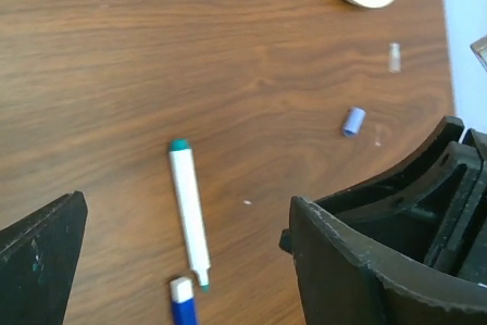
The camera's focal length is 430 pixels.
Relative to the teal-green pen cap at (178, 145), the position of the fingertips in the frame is lower.
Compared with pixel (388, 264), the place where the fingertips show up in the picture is higher.
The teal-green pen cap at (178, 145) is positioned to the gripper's left.
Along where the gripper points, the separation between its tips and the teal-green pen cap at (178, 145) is 110 mm.
